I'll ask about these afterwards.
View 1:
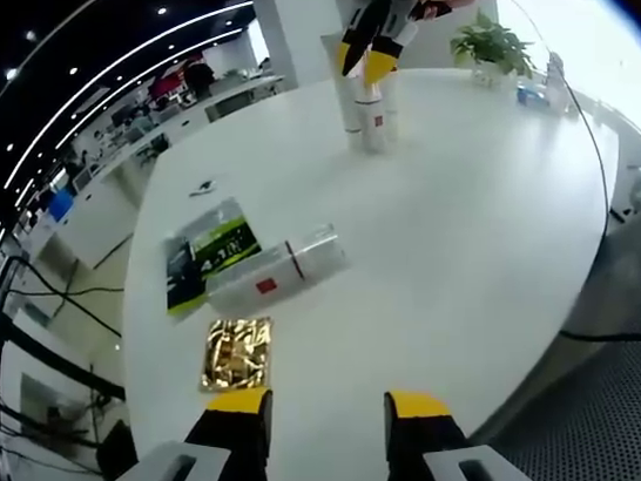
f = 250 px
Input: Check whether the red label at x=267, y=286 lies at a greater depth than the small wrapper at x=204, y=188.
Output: No.
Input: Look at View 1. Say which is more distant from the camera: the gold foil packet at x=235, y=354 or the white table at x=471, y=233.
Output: The white table.
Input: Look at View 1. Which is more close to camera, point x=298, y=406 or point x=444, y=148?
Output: Point x=298, y=406.
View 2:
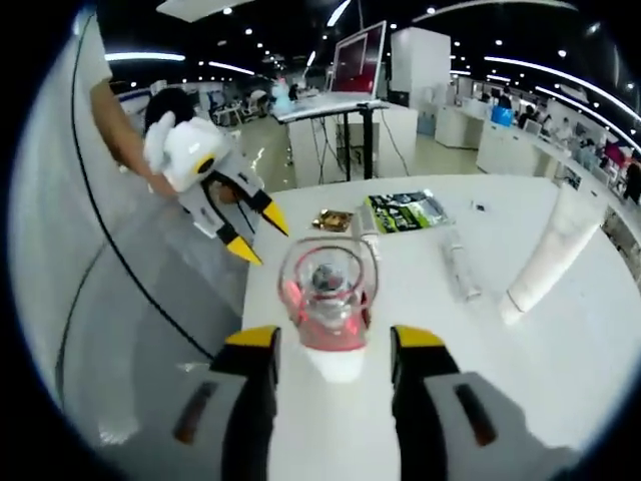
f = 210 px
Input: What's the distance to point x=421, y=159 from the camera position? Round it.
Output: 266cm.
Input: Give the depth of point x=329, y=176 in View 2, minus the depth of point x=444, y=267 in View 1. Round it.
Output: 183cm.
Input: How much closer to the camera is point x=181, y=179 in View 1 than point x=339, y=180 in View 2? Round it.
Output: 155cm.
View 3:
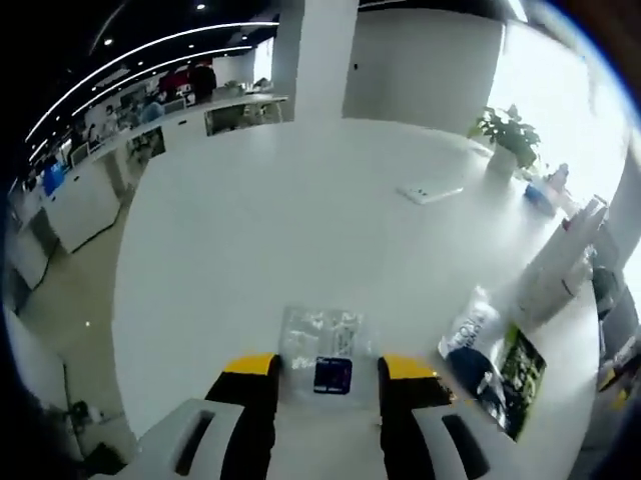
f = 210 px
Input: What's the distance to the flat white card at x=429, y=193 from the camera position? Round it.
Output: 35cm.
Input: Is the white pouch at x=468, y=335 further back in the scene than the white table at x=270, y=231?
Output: No.
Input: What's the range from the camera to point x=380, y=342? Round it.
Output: 17cm.
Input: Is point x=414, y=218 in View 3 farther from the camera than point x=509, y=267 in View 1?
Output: Yes.
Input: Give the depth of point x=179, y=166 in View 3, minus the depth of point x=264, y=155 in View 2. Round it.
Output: -278cm.
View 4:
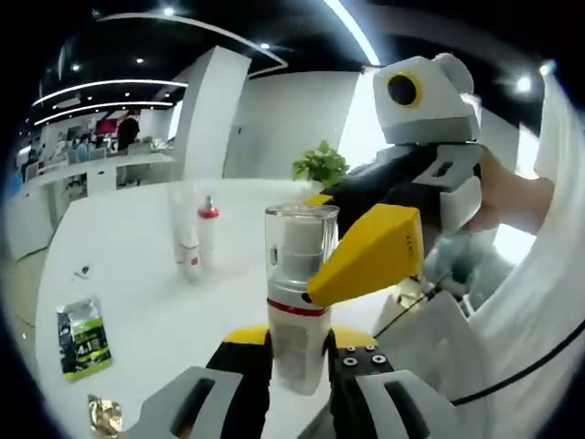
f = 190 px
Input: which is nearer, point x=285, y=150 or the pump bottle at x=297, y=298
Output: The pump bottle at x=297, y=298.
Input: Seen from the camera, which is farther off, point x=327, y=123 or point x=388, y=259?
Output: Point x=327, y=123.
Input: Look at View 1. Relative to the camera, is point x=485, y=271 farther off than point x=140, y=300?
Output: No.
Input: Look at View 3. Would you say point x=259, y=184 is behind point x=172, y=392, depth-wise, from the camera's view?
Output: Yes.
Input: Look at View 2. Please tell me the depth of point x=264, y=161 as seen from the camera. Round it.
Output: 291cm.
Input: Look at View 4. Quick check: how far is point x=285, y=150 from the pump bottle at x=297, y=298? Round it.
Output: 300cm.
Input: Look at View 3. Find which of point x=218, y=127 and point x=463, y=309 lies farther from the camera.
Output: Point x=218, y=127.
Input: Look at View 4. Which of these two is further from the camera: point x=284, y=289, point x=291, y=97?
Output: Point x=291, y=97.
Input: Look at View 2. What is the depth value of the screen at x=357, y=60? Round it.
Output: 46cm.
